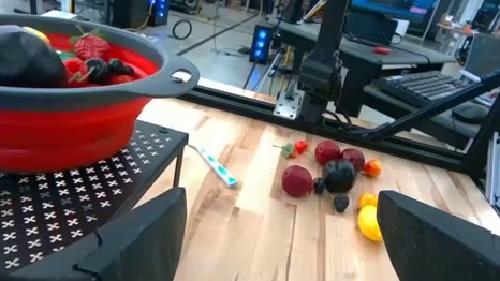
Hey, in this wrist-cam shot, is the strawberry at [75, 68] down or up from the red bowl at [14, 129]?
up

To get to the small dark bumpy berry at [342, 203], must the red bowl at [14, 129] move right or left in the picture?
right

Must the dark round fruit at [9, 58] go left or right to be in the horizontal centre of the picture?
right

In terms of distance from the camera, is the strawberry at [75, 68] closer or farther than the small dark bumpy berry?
closer

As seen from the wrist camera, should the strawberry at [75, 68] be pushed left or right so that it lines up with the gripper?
right

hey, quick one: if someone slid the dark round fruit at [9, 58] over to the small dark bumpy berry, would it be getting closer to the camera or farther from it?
farther

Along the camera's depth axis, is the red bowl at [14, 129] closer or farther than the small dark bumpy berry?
closer

